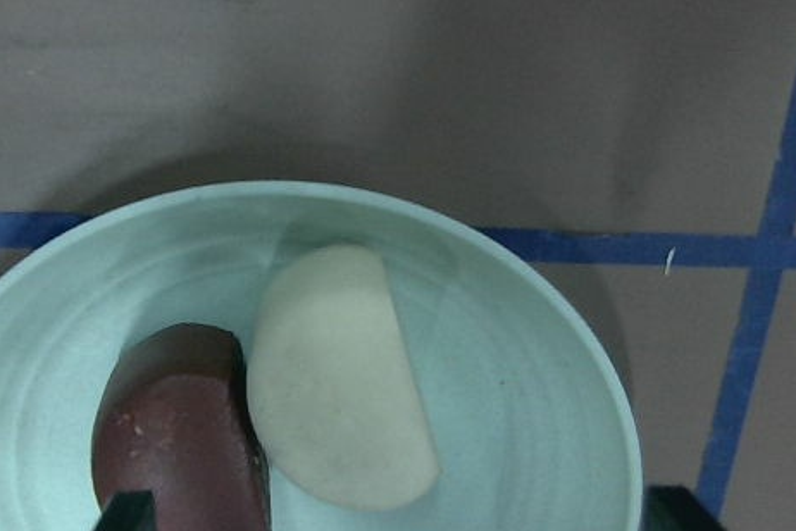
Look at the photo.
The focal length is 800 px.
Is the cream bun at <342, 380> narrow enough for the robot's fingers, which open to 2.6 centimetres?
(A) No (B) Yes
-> A
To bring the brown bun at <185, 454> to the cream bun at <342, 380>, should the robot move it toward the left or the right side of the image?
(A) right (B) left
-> A
